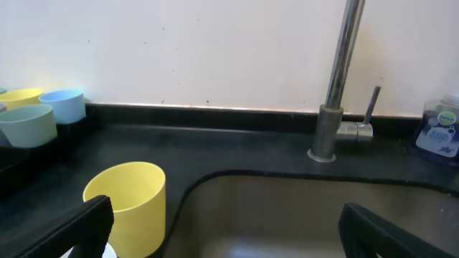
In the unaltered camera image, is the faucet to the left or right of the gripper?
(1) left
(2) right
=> 2
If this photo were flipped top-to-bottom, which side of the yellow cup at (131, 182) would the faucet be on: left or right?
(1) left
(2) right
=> 2
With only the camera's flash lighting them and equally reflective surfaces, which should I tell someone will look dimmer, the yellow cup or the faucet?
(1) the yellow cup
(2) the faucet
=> 2
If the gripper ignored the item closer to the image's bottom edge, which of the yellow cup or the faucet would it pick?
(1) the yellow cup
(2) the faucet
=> 2
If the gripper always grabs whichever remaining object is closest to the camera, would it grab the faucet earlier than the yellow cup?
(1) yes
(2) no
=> 2
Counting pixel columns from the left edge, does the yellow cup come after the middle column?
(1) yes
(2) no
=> 2
